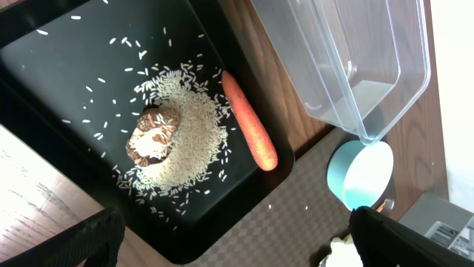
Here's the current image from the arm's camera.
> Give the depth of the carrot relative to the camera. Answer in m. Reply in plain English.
Looks like 0.287 metres.
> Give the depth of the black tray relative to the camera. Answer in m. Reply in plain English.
Looks like 0.198 metres.
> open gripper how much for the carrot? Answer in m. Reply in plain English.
I'd estimate 0.022 metres.
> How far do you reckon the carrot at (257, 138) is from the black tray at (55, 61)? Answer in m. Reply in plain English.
Around 0.206 metres, point to point.
